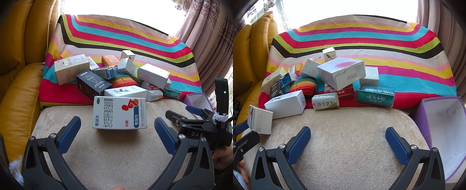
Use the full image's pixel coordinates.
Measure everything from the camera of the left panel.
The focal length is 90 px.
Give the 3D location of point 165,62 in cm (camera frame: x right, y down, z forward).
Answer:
(28.3, -17.0, 45.5)

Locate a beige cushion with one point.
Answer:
[110, 153]

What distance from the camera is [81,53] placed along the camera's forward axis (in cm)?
34.2

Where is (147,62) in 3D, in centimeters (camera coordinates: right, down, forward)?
(14.1, -13.4, 39.2)

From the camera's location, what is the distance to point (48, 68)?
23.3cm

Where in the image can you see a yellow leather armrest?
[19, 90]

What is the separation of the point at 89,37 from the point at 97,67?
11.68 inches

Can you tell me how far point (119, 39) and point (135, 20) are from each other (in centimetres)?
27.8

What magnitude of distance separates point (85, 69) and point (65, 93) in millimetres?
83

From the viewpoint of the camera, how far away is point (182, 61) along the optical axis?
50.3 cm

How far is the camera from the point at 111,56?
1.013ft

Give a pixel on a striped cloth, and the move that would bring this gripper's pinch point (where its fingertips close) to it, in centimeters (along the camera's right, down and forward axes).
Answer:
(116,34), offset (-0.7, -39.5, 36.4)

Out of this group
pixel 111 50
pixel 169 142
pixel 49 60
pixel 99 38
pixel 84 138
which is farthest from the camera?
pixel 99 38

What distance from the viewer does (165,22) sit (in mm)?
522

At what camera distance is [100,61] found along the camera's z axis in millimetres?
324

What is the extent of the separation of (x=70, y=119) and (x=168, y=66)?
0.505 m

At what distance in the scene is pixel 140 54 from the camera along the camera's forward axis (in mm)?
438

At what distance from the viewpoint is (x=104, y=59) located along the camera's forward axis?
0.288 metres

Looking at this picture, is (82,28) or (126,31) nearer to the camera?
(82,28)

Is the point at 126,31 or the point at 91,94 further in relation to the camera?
the point at 126,31
